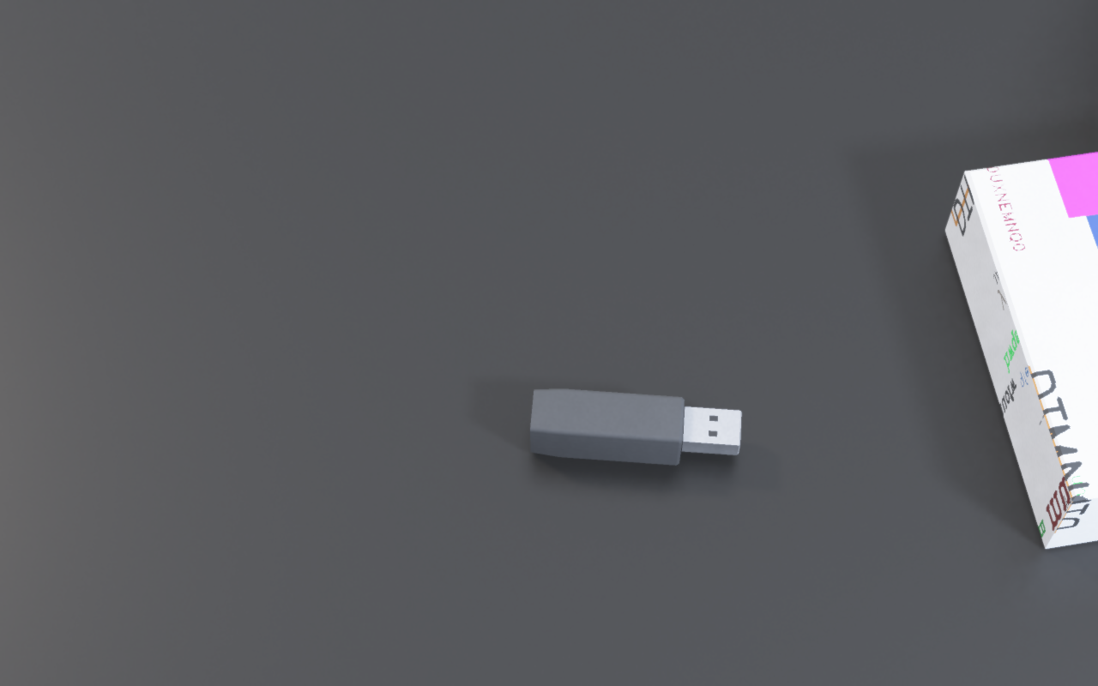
Q: How far is it from the plug @ 628,427 over to the point at 1065,471?
A. 5.5 inches
B. 3.4 inches
A: B
Q: Give the depth of the point at 358,228 relative to the camera.
A. 8.1 inches
B. 17.2 inches
A: B
Q: The point at 591,458: less than 39 inches from camera?
A. No
B. Yes
A: B
Q: depth from camera for the plug @ 628,427
A. 15.7 inches
B. 8.3 inches
C. 4.4 inches
D. 2.3 inches
A: A
Q: The point at 932,519 — depth?
A. 15.8 inches
B. 4.7 inches
C. 8.6 inches
A: A
Q: Depth of the point at 677,293 from the viewer?
A. 61.0 inches
B. 32.1 inches
C. 116.1 inches
D. 16.8 inches
A: D
